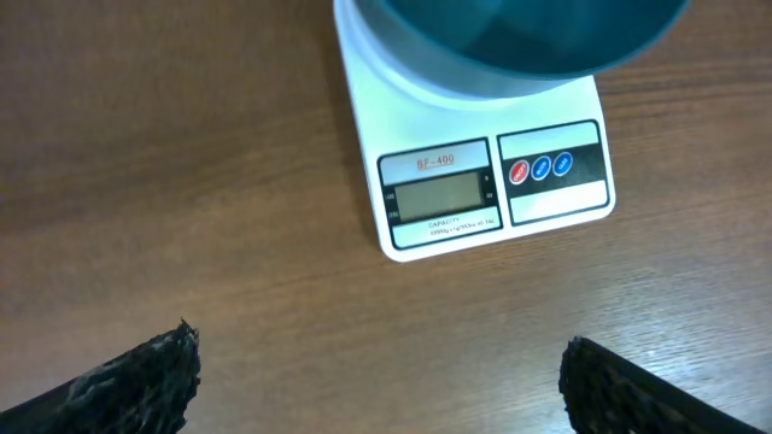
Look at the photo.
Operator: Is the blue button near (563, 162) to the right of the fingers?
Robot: yes
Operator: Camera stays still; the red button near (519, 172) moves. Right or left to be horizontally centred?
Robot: left
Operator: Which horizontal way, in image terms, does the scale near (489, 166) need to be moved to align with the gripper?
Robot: left
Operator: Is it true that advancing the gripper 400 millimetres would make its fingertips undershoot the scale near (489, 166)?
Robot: no
